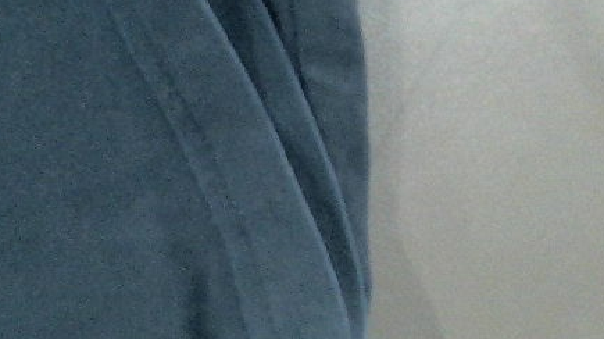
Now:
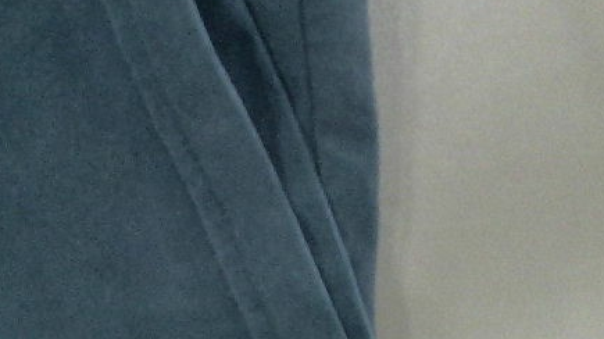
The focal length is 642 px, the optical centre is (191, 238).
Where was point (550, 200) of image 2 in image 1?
out of view
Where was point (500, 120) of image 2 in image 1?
[590, 284]
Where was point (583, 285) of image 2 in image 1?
out of view
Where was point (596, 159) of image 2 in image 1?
out of view
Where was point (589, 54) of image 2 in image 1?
out of view
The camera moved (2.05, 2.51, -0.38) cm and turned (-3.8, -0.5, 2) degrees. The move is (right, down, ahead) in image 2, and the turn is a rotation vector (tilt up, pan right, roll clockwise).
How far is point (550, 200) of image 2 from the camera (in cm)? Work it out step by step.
In image 1: out of view, so can't triangulate
Estimated depth ≈ 15.0 cm
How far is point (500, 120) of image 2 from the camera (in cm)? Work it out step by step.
In image 1: (590, 284)
Lens distortion: small
Corrected for the turn = (590, 284) rotated by (3.8, 0.5, -2) degrees = (598, 227)
Disparity in y = 227 - 120 = 107 px
Pixels from centre = 227 - 238 = -11 px
Depth = (focal length · move down - pixels from centre · move ahead) / disparity = (642 · 2.51 - (-11) · (-0.38)) / 107 = (1611.42 - 4.18) / 107 = 1607.24 / 107 = 15.0 cm
